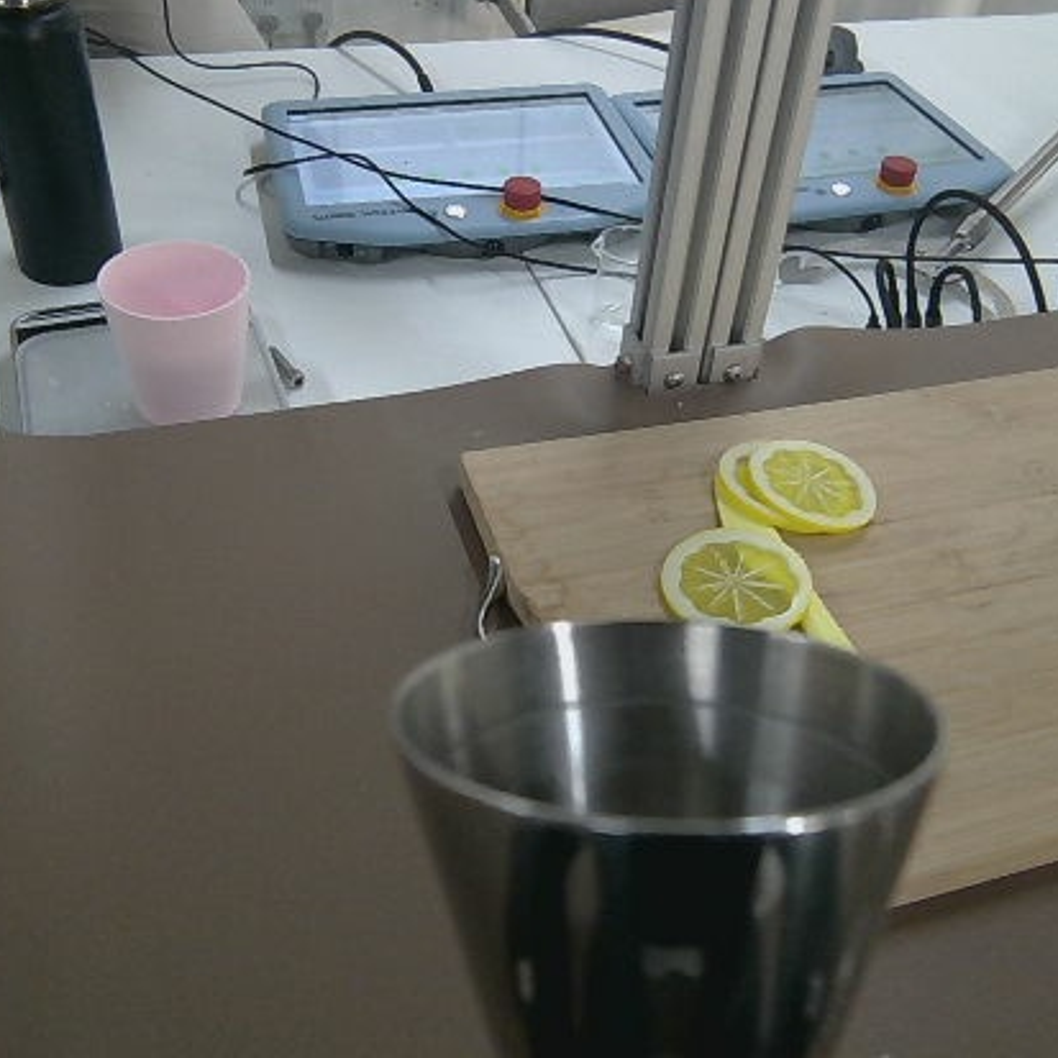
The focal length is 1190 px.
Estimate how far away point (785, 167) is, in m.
0.533
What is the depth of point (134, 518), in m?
0.505
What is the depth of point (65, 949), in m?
0.362
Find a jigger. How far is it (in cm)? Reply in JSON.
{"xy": [721, 903], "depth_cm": 17.3}
